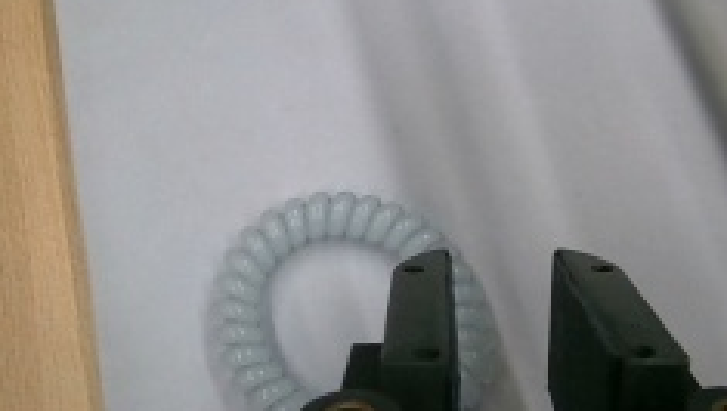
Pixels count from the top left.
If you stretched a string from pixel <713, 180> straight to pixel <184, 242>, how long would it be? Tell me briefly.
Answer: The real-world distance between pixel <713, 180> and pixel <184, 242> is approximately 0.113 meters.
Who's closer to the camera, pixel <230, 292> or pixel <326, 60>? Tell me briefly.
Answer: For pixel <230, 292> versus pixel <326, 60>, closer to the camera is pixel <230, 292>.
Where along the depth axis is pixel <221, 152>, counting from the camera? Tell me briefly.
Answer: From where the picture was taken, pixel <221, 152> is about 0.145 meters away.
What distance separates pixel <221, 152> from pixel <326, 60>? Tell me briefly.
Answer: The distance from pixel <221, 152> to pixel <326, 60> is 0.031 meters.
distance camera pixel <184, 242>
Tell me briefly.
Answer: Measured from the camera, pixel <184, 242> is 0.138 meters away.
